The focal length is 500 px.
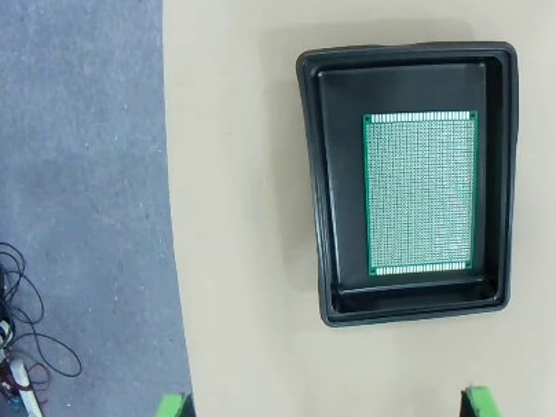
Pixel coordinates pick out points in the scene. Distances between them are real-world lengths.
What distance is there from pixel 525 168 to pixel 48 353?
1647 millimetres

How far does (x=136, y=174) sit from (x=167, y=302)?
15.47 inches

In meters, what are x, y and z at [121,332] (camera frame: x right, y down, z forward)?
(-0.501, 0.382, 1.486)

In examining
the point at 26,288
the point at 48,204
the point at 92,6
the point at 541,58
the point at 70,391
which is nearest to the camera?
the point at 541,58

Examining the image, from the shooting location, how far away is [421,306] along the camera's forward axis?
34.4 cm

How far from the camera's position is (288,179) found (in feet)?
1.151

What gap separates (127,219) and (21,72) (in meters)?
0.528

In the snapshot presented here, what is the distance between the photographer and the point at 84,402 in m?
1.606

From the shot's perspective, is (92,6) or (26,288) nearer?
(92,6)

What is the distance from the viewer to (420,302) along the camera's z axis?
1.142 feet

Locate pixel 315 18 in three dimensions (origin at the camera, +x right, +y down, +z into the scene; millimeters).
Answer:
(23, -127, 314)

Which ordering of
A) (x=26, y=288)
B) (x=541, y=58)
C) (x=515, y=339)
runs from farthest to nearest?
(x=26, y=288) → (x=515, y=339) → (x=541, y=58)

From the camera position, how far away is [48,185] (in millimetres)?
1345

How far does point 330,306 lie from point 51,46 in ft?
3.948

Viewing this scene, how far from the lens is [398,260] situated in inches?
14.17

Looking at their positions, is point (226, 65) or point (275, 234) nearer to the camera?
point (226, 65)

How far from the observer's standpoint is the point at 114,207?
1.349m

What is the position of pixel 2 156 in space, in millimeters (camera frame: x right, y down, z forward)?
(-830, -169, 1329)

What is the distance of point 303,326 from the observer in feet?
1.271

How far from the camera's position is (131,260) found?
139.9cm

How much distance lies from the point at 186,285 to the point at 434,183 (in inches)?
8.05

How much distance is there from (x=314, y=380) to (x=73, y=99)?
1128 millimetres

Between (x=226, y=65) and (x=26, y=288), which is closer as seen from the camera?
(x=226, y=65)
